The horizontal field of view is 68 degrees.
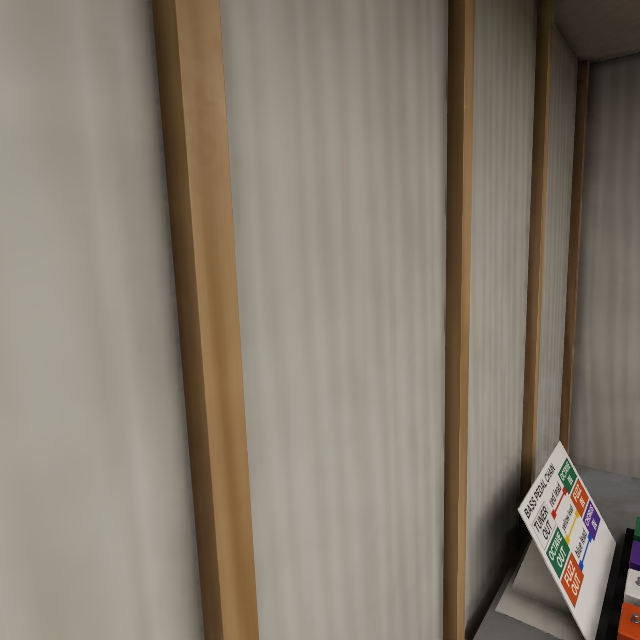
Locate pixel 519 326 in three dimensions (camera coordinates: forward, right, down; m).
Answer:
(1.270, 0.538, 0.018)

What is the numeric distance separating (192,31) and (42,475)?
0.339 metres

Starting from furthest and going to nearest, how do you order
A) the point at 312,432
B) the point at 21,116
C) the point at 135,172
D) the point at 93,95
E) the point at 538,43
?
the point at 538,43
the point at 312,432
the point at 135,172
the point at 93,95
the point at 21,116

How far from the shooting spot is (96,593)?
14.09 inches

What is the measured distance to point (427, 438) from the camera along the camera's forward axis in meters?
0.833

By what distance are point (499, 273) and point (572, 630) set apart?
78.5 centimetres

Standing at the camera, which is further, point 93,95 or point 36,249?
point 93,95

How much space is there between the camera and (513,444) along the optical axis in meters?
1.306

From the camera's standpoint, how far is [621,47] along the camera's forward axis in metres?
1.527

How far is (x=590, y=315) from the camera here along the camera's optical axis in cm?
177.4

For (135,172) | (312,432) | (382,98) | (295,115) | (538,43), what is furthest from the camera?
(538,43)

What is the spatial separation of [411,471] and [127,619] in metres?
0.513

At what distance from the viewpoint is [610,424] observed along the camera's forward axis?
178.8cm

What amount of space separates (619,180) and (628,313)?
0.474 metres

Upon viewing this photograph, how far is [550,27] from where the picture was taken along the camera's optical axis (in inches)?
46.94

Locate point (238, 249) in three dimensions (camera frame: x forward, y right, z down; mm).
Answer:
(448, -78, -67)

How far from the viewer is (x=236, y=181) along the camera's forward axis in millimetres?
440

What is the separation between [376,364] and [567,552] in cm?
77.1

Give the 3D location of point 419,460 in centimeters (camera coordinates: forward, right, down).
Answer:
(81.3, 17.2, 24.3)

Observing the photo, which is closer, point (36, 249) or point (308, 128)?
point (36, 249)

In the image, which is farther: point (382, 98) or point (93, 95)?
point (382, 98)

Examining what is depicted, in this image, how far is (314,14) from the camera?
0.511 m

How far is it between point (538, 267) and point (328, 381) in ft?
3.078
